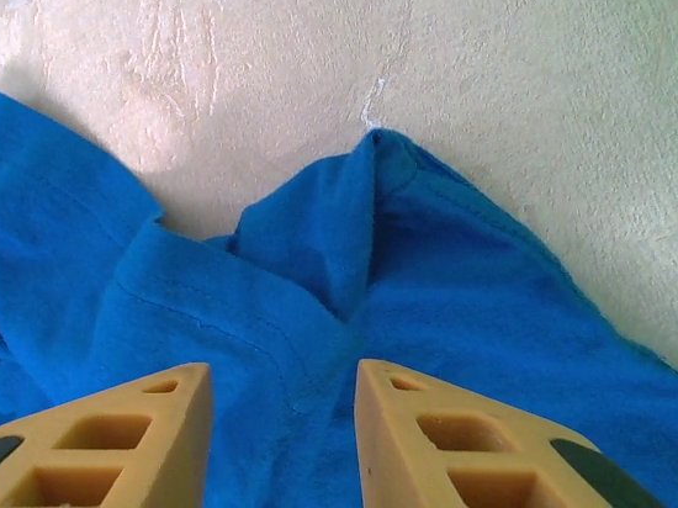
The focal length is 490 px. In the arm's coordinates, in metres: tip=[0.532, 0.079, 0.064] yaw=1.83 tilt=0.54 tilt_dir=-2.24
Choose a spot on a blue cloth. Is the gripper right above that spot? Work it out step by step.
Blue cloth: pixel (58, 295)
Where the gripper would land: (320, 345)
Offset right in the image ≈ -0.085 m
Offset up in the image ≈ 0.005 m
Image right, in the arm's axes = (cos(yaw), sin(yaw)) = (cos(1.83), sin(1.83)) = (-0.256, 0.967)
Image up, in the arm's axes = (-sin(yaw), cos(yaw)) = (-0.967, -0.256)
Move = offset right × image right + offset up × image up = -0.085 × (-0.256, 0.967) + 0.005 × (-0.967, -0.256) = (0.017, -0.083) m
Goal = tip + move = (0.532, 0.079) + (0.017, -0.083) = (0.549, -0.004) m
Length of the move = √(0.017² + (-0.083)²) = 0.085 m
Lined up (within 0.02 m)? 0.085 ≥ 0.02, so no
